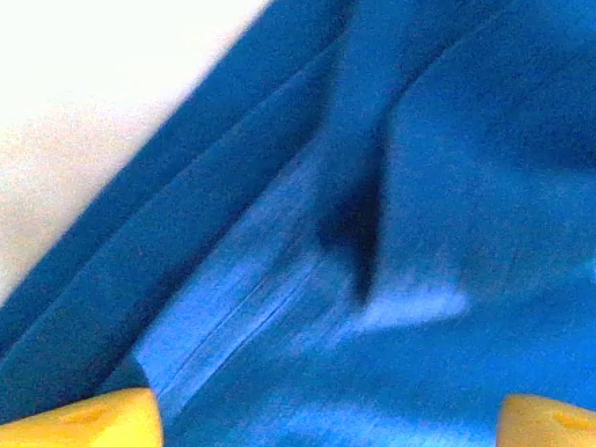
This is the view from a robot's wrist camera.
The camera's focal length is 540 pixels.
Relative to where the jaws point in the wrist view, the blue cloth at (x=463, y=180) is 4 centimetres up.
